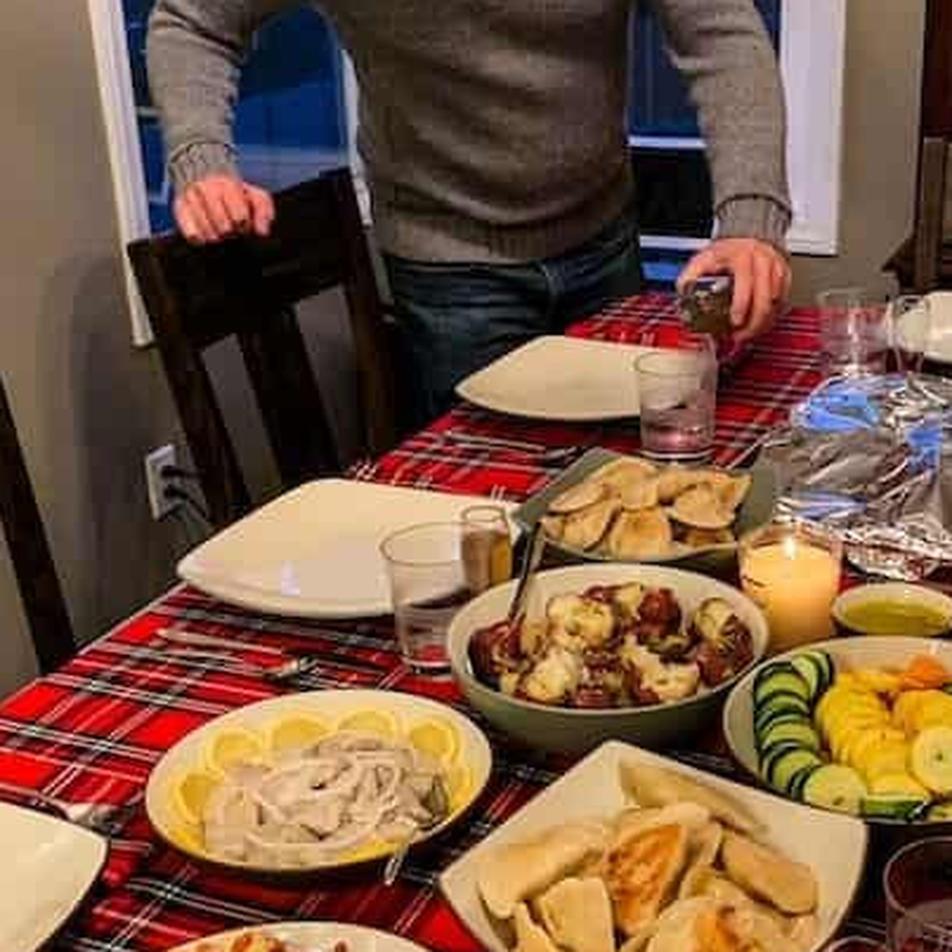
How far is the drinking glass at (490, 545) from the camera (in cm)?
139.9
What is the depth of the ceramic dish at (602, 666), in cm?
118.8
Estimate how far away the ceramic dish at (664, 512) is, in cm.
150.1
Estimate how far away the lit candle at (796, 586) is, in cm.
132.6
